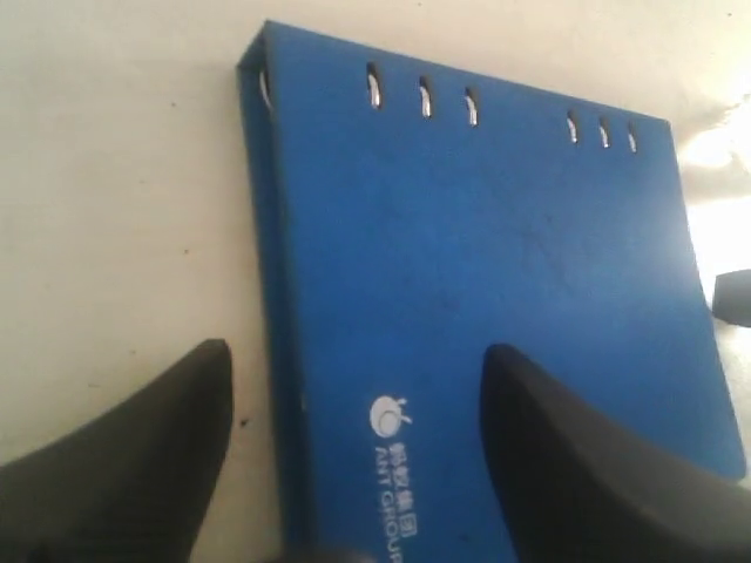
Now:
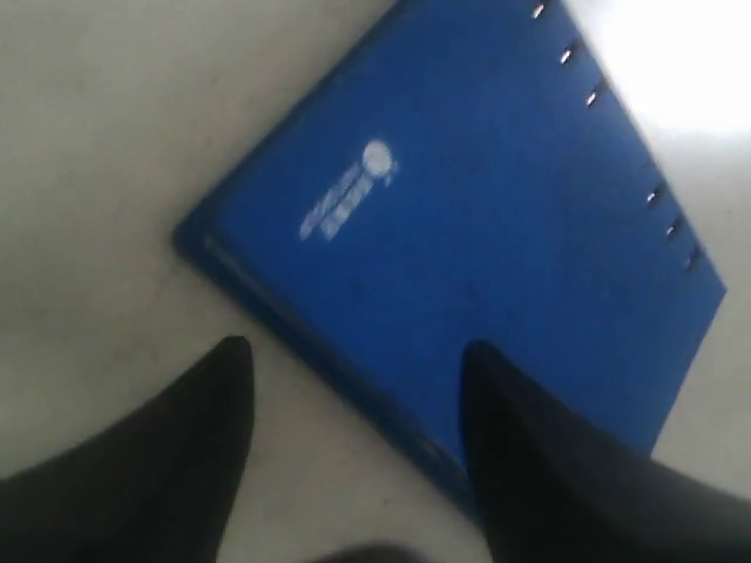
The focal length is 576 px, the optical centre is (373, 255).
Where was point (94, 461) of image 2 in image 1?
on the gripper
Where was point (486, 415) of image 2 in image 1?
on the gripper
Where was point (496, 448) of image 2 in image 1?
on the gripper
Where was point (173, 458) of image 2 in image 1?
on the gripper
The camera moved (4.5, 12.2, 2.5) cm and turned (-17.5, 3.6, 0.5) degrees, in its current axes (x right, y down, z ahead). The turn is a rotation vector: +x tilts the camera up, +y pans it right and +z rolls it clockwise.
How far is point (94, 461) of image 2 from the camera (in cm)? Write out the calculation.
Same point in image 1: it moves with the camera, so can't triangulate
Estimated depth ≈ 6.9 cm
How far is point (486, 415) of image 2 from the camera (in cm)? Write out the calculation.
Same point in image 1: it moves with the camera, so can't triangulate
Estimated depth ≈ 10.6 cm
